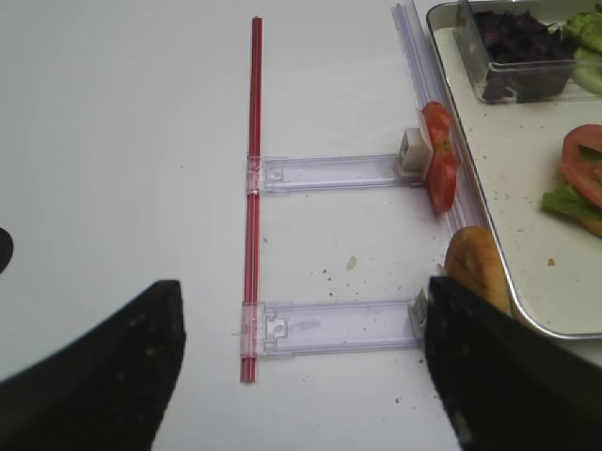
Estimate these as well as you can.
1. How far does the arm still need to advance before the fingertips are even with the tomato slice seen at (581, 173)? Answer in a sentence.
The tomato slice seen at (581, 173) lies ahead of the gripper tips, along the gripper axis, by 241 millimeters.
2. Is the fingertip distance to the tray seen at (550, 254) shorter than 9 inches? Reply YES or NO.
NO
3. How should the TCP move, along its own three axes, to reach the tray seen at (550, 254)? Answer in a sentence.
It's 192 millimeters to the right, 96 millimeters down and 213 millimeters forward in the gripper's frame.
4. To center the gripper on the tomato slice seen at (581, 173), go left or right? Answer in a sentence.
Measured against the claw, the tomato slice seen at (581, 173) lies right.
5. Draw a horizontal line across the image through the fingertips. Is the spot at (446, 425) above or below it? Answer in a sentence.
The spot at (446, 425) appears below the fingertips in the image.
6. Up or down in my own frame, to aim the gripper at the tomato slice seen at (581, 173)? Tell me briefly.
It's down.
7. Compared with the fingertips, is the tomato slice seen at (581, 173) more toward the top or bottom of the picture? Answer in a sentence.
The tomato slice seen at (581, 173) is nearer the top of the picture than the fingertips.
